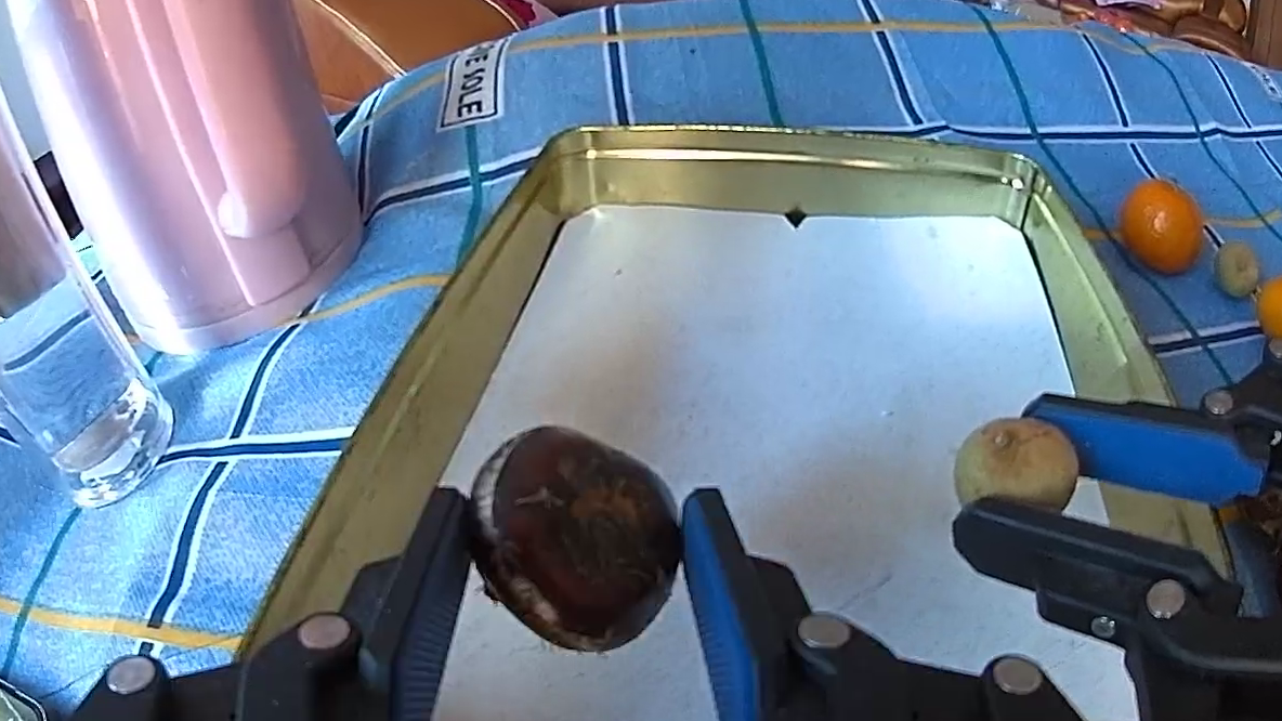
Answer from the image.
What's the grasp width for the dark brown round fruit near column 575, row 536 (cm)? Roughly 4.0 centimeters
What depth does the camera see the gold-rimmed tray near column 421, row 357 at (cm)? Roughly 17.2 centimeters
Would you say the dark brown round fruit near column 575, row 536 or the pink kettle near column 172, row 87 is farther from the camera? The pink kettle
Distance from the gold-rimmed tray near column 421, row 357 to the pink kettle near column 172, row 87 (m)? Roughly 0.146 meters
